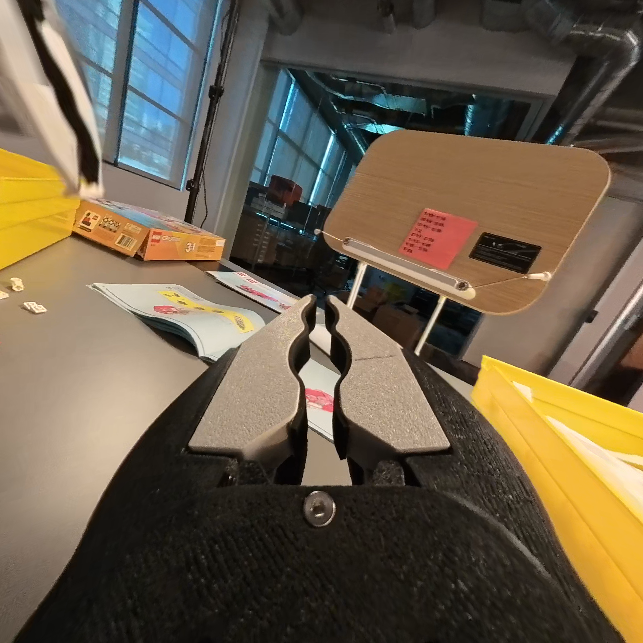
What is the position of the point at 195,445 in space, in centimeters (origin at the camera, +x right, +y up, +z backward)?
(-3.0, -3.0, -6.5)

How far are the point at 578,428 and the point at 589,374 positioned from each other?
155.04 inches

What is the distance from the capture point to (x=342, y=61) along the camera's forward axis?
8.709ft

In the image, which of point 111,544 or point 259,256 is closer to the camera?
point 111,544

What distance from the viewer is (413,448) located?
6.4 cm

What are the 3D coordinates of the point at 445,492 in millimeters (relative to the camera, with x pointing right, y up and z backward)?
(26, -35, -56)

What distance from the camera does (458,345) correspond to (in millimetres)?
3961

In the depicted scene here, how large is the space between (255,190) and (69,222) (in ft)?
12.397

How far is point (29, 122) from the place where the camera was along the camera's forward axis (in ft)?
0.488

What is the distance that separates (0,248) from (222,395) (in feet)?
1.227

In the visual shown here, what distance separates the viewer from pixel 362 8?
2.513 meters

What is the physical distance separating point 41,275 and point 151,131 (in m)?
3.465

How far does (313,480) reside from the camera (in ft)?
0.638

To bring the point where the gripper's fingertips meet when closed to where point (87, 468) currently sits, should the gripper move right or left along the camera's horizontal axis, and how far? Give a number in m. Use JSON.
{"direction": "left", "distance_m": 0.128}

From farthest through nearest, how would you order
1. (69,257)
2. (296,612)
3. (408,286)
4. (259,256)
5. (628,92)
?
(408,286)
(259,256)
(628,92)
(69,257)
(296,612)

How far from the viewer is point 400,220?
427 millimetres

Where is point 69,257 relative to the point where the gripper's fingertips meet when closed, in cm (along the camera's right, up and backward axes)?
(-37.0, 8.1, -24.3)

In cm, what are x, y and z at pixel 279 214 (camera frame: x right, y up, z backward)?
(-63.3, 160.5, -403.3)

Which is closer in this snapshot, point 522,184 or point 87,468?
point 87,468

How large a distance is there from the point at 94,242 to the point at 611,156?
444.5 cm

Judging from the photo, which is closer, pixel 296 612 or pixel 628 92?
pixel 296 612

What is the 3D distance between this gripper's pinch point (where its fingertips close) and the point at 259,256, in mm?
4147

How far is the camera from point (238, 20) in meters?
2.906

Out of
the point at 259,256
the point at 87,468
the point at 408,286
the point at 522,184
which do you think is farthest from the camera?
the point at 408,286

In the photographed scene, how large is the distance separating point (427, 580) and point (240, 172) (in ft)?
13.150

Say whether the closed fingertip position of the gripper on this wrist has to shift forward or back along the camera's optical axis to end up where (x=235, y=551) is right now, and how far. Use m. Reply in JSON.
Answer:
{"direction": "back", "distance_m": 0.108}

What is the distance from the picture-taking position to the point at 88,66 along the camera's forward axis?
2.235 m
